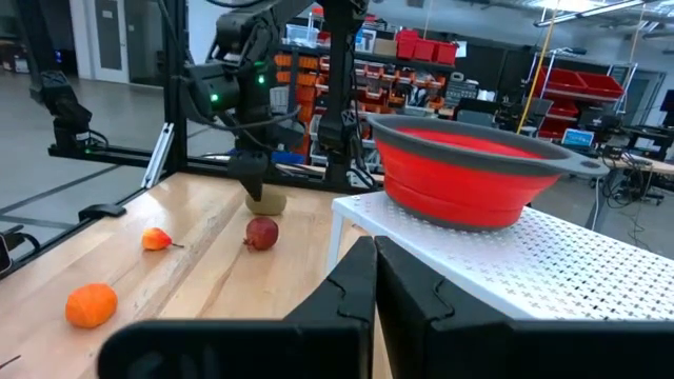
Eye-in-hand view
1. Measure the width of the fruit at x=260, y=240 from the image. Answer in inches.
1.8 inches
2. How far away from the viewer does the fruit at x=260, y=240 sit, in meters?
0.484 meters
